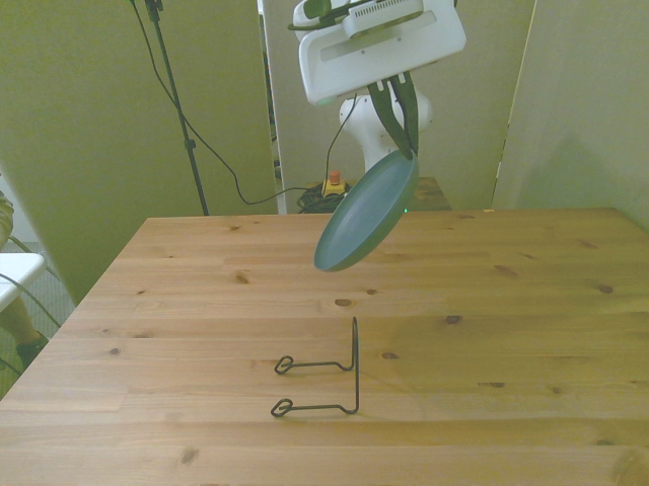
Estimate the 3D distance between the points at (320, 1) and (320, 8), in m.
0.008
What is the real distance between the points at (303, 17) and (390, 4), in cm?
10.4
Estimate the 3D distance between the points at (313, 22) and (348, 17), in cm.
4.2
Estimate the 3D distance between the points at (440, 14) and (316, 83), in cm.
16.3
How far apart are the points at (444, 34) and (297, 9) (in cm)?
17.2
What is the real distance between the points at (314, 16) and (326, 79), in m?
0.07
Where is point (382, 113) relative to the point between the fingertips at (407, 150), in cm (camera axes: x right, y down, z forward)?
-3.2, -4.2, -1.1
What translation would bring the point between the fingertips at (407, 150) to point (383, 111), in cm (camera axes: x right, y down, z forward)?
-3.2, -4.2, -1.9
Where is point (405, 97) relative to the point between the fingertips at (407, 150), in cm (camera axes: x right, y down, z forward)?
-0.7, -5.9, -2.1
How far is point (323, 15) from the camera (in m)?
0.44
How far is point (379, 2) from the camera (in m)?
0.44
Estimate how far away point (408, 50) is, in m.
0.46
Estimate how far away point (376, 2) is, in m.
0.44
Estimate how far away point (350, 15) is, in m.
0.45
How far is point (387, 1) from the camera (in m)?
0.45
